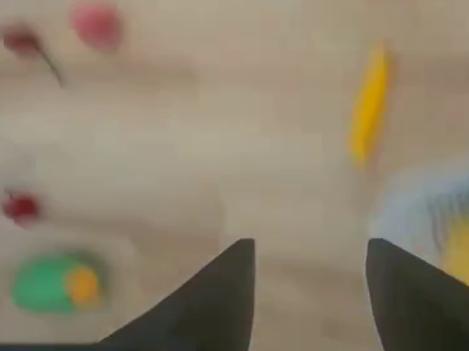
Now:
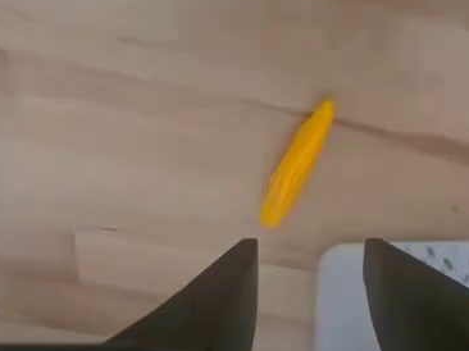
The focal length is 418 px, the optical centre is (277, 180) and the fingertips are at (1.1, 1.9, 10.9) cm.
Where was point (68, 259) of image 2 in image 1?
[215, 220]
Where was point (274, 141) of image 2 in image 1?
[351, 92]
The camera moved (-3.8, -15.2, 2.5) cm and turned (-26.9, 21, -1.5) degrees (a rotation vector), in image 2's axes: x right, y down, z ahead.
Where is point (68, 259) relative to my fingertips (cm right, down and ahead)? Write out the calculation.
In image 1: (215, 220)
Lens distortion: small
Corrected for the turn = (215, 220) rotated by (26.9, -21, 1.5) degrees = (27, 0)
Disparity in y = 0 - 259 = -259 px
Pixels from centre = 0 - 180 = -180 px
Depth = (focal length · move down - pixels from centre · move ahead) / disparity = (418 · (-15.2) - (-180) · 2.5) / (-259) = (-6353.6 - (-450)) / (-259) = -5903.6 / (-259) = 22.8 cm
Right of the camera = (x - centre x) · depth / focal length = (68 - 277) · 22.8 / 418 = -11.4 cm
Down from the camera = (y - centre y) · depth / focal length = (259 - 180) · 22.8 / 418 = 4.3 cm
Offset = (right, down, depth) - fingertips = (-11.4, 4.3, 22.8) - (1.1, 1.9, 10.9) = (-12.5, 2.4, 11.9) cm
Would the fingertips close on that exact spot? no
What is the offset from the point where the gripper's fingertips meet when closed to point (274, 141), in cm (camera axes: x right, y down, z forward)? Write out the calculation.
In image 1: (351, 92)
Lens distortion: small
Corrected for the turn = (351, 92) rotated by (26.9, -21, 1.5) degrees = (198, -158)
Disparity in y = -158 - 141 = -299 px
Pixels from centre = -158 - 180 = -338 px
Depth = (focal length · move down - pixels from centre · move ahead) / disparity = (418 · (-15.2) - (-338) · 2.5) / (-299) = (-6353.6 - (-845)) / (-299) = -5508.6 / (-299) = 18.4 cm
Right of the camera = (x - centre x) · depth / focal length = (274 - 277) · 18.4 / 418 = -0.1 cm
Down from the camera = (y - centre y) · depth / focal length = (141 - 180) · 18.4 / 418 = -1.7 cm
Offset = (right, down, depth) - fingertips = (-0.1, -1.7, 18.4) - (1.1, 1.9, 10.9) = (-1.2, -3.6, 7.5) cm
Would the fingertips close on that exact spot? no
